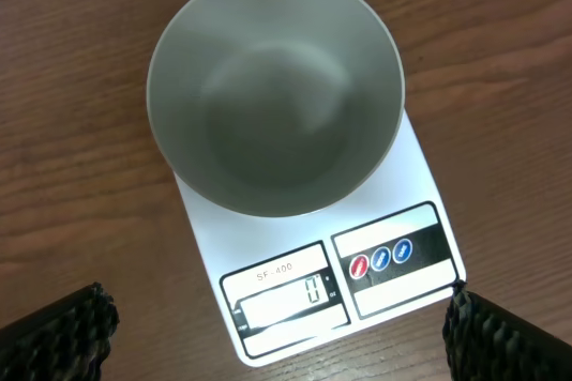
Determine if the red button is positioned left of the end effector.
No

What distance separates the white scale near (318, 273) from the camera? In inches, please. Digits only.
8.4

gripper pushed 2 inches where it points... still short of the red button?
Yes

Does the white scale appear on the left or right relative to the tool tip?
right

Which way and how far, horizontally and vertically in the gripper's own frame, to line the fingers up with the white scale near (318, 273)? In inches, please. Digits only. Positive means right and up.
(0.9, -2.7)

